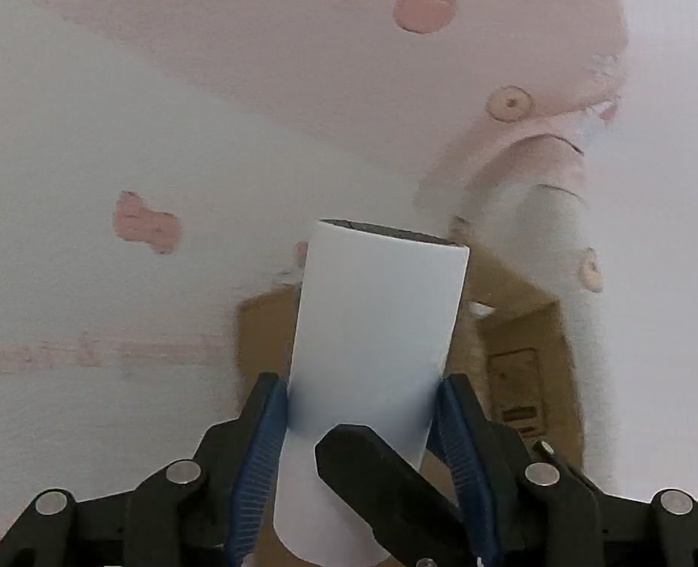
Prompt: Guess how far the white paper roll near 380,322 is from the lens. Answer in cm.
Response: The image puts the white paper roll near 380,322 at a depth of 11.0 cm.

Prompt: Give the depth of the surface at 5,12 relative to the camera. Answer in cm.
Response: The distance between the lens and the surface at 5,12 is 20.4 cm.

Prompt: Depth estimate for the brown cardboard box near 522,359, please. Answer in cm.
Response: Along the camera's viewing axis, the brown cardboard box near 522,359 is 48.5 cm out.

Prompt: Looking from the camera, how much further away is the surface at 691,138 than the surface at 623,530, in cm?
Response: The depth gap between the surface at 623,530 and the farther surface at 691,138 is 46.0 cm.

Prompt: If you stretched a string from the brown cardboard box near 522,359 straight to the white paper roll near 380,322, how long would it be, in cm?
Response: Between the brown cardboard box near 522,359 and the white paper roll near 380,322, the distance is 42.4 cm.

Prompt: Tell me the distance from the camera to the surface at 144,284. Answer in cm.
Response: From the viewpoint of this photo, the surface at 144,284 is 28.4 cm away.

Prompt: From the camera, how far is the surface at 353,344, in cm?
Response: From where the picture was taken, the surface at 353,344 is about 11.1 cm away.

